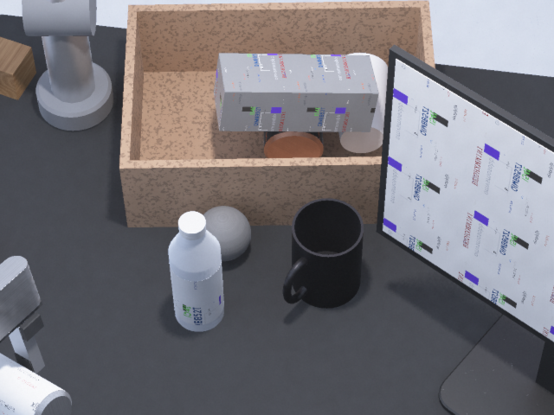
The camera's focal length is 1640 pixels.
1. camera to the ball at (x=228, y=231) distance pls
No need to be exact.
6 feet
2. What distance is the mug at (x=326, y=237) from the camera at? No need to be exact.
6 feet
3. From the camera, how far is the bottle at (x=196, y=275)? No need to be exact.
6 feet
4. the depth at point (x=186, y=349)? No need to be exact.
6 feet
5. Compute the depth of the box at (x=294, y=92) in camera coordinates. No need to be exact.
6 feet
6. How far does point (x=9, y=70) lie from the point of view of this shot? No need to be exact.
7 feet
